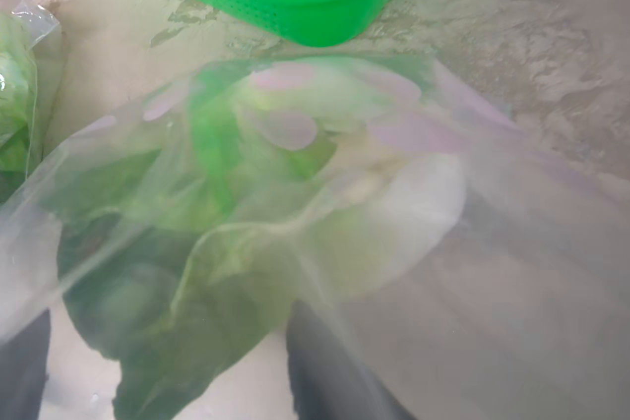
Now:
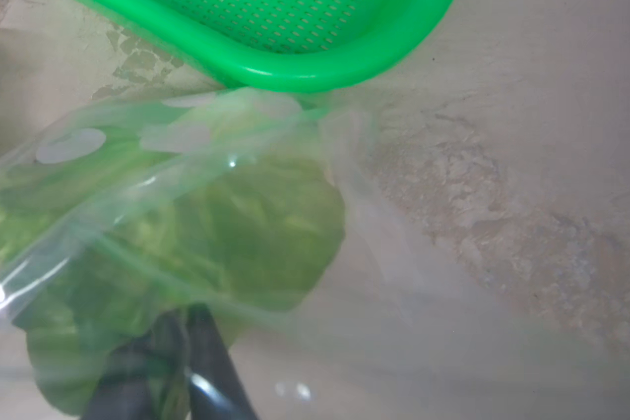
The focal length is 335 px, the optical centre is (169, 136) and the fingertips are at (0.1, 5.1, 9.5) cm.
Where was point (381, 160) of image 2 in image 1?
[448, 51]
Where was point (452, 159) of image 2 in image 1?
[533, 38]
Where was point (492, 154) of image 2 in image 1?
[582, 25]
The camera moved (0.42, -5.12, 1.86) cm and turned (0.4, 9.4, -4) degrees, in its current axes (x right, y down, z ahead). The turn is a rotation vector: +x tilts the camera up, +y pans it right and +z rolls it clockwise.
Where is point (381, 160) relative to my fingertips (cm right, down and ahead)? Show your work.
Same point in image 1: (448, 51)
Lens distortion: small, but non-square pixels can throw off triangulation
Depth by eye ≈ 21.4 cm
Right of the camera = (x - centre x) × depth / focal length = (381 - 169) × 21.4 / 335 = 13.5 cm
Down from the camera = (y - centre y) × depth / focal length = (160 - 136) × 21.4 / 335 = 1.5 cm
Offset = (right, down, depth) - fingertips = (13.5, 1.5, 21.4) - (0.1, 5.1, 9.5) = (13.4, -3.6, 11.9) cm
Between the fingers? no
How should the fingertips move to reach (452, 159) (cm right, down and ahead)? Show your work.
Same point in image 1: (533, 38)
Lens distortion: small, but non-square pixels can throw off triangulation
Depth by eye ≈ 20.6 cm
Right of the camera = (x - centre x) × depth / focal length = (452 - 169) × 20.6 / 335 = 17.4 cm
Down from the camera = (y - centre y) × depth / focal length = (159 - 136) × 20.6 / 335 = 1.4 cm
Offset = (right, down, depth) - fingertips = (17.4, 1.4, 20.6) - (0.1, 5.1, 9.5) = (17.3, -3.7, 11.1) cm
Between the fingers? no
